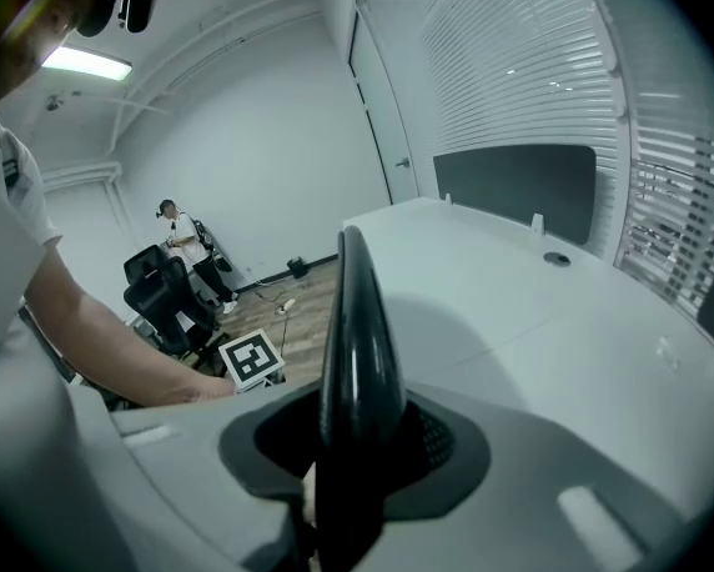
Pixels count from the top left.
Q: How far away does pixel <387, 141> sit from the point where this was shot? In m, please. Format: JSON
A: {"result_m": 1.48}
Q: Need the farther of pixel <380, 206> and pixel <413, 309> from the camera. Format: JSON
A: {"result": "pixel <380, 206>"}
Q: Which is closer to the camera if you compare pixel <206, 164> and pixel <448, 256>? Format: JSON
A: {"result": "pixel <448, 256>"}
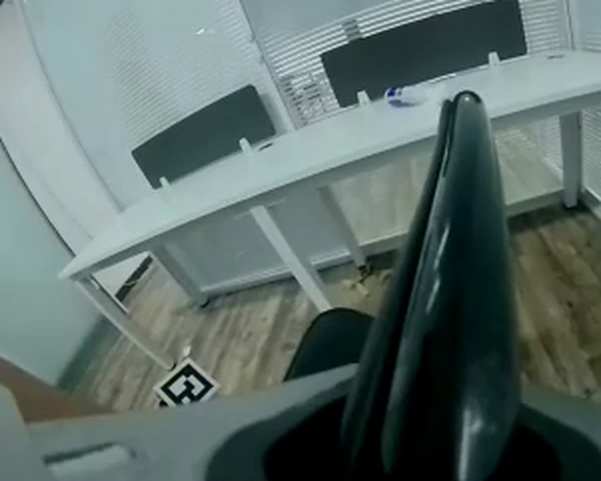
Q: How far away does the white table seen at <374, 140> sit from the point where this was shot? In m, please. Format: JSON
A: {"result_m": 0.68}
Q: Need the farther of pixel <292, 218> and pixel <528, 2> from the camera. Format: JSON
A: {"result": "pixel <292, 218>"}
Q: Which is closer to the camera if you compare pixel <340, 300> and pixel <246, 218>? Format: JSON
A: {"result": "pixel <340, 300>"}
